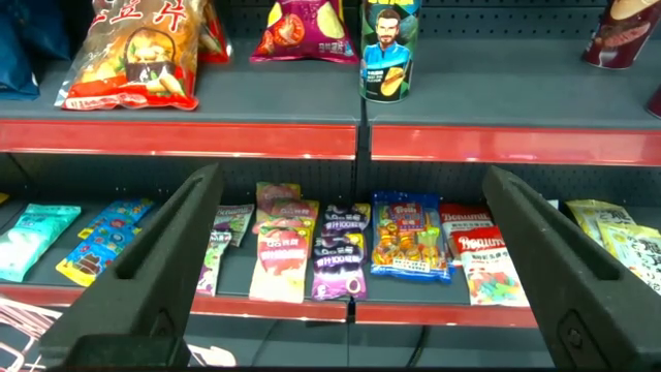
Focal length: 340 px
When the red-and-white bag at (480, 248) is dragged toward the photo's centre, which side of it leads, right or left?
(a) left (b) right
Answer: (a) left
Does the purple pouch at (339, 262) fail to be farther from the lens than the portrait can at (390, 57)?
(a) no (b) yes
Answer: (a) no
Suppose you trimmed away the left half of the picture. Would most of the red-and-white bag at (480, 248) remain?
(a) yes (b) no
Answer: (a) yes
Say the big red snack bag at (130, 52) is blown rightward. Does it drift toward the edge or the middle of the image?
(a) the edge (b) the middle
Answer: (b) the middle
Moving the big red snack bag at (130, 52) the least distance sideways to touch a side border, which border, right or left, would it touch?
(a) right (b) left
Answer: (b) left
